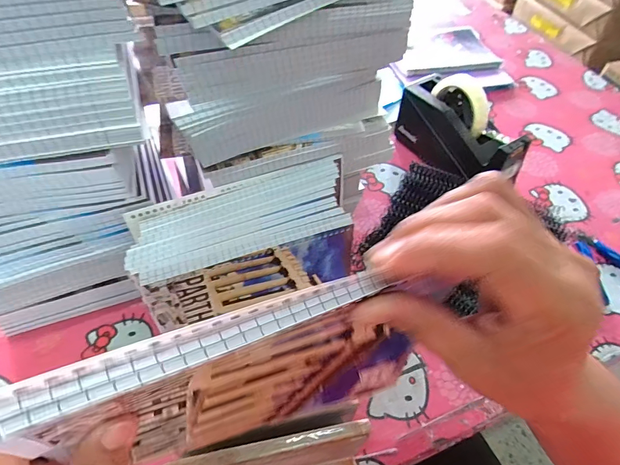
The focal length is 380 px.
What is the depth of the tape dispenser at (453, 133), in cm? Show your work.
Endpoints: (396, 138), (530, 138)
True size ≈ 20.4 cm
Size in the image = 530 - 396 = 134 px
Distance from the camera = focal length × true size / size in the image = 380 × 20.4 / 134 = 57.9 cm
